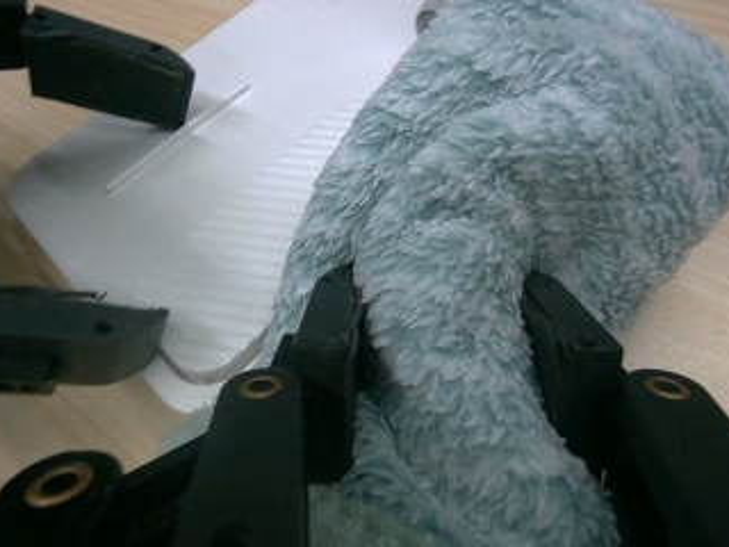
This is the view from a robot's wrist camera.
Is the spot at (538, 324) out past 20 centimeters from the camera? Answer yes or no.
Answer: No
How far away does the spot at (604, 33) sit from the point where this was shot?
Answer: 8.2 centimeters
The spot at (721, 468) nearer to the lens than the spot at (217, 240)? Answer yes or no.
Answer: Yes
The spot at (675, 133) is how far from the spot at (538, 324)?
Answer: 4.1 centimeters
Which is farther out, the spot at (675, 133) or the spot at (258, 135)?
Answer: The spot at (258, 135)
